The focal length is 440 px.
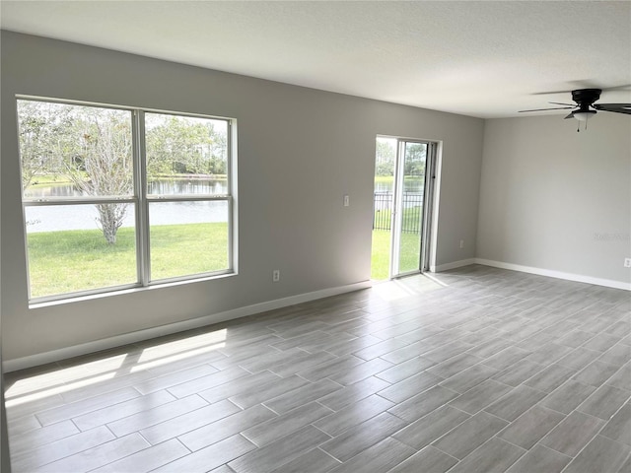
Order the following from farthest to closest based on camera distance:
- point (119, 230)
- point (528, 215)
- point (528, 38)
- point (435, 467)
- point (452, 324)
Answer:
point (528, 215) > point (452, 324) > point (119, 230) > point (528, 38) > point (435, 467)

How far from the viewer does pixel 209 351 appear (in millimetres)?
3701

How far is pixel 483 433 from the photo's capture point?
262cm

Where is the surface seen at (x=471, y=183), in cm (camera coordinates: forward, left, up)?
(734, -261, 88)

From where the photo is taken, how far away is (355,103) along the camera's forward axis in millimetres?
5320

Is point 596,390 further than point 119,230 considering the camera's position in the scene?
No

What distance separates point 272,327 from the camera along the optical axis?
4285mm

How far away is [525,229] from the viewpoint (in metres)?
7.00

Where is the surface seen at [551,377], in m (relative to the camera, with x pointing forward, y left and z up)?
(3.39, -1.82, -1.09)

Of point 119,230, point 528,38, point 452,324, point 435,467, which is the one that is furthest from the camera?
point 452,324

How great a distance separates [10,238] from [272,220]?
2322 millimetres

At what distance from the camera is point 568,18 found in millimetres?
2508

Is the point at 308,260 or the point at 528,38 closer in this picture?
the point at 528,38

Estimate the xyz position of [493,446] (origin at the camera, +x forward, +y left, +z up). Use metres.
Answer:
(2.49, -1.01, -1.19)

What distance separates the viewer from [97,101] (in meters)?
3.44

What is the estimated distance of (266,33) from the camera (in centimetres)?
290

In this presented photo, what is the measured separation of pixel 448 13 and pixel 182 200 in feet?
8.98

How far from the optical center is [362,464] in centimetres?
231

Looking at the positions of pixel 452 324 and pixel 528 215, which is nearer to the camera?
pixel 452 324

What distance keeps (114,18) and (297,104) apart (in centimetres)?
227

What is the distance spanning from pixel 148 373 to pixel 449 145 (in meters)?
5.38

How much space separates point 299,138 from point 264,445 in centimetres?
325

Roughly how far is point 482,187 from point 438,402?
5.32m
